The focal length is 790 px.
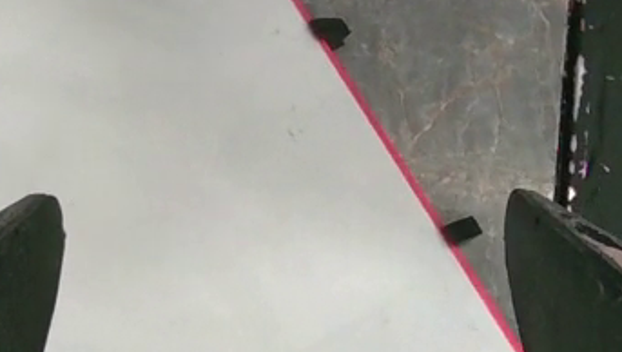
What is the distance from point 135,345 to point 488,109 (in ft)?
0.99

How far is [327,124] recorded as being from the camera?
467 millimetres

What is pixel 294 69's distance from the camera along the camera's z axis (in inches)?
18.66

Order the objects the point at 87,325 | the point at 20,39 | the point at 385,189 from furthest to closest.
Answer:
the point at 385,189 → the point at 20,39 → the point at 87,325

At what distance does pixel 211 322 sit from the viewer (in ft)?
1.14

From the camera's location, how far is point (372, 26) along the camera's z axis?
0.54 metres

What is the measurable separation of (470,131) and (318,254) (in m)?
0.17

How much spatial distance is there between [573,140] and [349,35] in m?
0.16

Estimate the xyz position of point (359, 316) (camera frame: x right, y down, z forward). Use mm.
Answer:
(24, 69, 399)

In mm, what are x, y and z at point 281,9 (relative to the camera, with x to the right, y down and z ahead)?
(-19, -107, 498)

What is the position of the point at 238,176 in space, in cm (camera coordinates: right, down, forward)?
(-3.7, 0.0, 39.4)

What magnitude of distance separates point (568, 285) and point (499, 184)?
41.1cm

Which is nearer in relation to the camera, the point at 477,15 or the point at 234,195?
the point at 234,195

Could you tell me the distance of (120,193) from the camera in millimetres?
347

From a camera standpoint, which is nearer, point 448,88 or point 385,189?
point 385,189

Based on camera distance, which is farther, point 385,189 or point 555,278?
point 385,189

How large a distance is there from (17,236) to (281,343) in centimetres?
25.2

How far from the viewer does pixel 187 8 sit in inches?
17.51

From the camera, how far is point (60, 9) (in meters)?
0.39

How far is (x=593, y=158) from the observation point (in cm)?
52.1

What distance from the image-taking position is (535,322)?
0.13 m

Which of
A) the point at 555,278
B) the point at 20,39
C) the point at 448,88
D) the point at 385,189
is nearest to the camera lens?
the point at 555,278

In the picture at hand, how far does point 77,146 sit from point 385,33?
10.06 inches
